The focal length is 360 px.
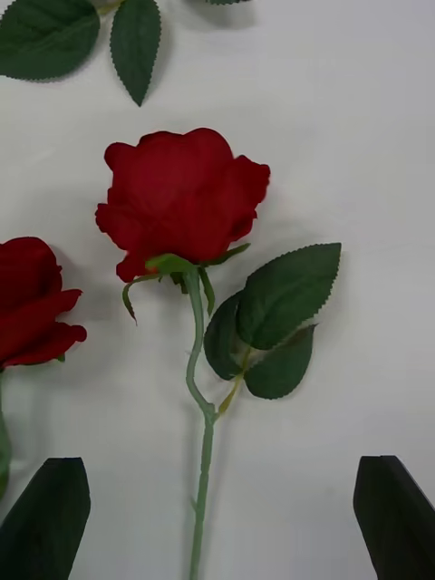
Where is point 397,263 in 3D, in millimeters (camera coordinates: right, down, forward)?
(106, -16, 204)

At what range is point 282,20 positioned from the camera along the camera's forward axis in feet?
0.671

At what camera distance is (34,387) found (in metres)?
0.228

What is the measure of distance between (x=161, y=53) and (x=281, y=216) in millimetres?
121

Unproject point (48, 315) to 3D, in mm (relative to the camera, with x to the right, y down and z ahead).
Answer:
(-83, 12, 180)

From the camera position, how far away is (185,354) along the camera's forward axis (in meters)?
0.218

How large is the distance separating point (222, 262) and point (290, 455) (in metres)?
0.123

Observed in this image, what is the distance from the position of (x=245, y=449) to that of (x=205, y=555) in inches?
2.91

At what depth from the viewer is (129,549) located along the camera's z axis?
226 mm

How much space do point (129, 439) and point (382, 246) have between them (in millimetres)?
193

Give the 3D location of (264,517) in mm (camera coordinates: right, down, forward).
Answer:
(31, 139, 217)

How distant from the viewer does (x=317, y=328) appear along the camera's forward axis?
209 mm

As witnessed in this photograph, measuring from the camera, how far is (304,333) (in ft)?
0.642

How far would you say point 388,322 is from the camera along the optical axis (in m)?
0.206

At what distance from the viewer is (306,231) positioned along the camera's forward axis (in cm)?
20.8

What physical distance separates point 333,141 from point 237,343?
12.8 centimetres

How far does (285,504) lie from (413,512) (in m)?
0.161

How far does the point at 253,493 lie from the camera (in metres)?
0.217
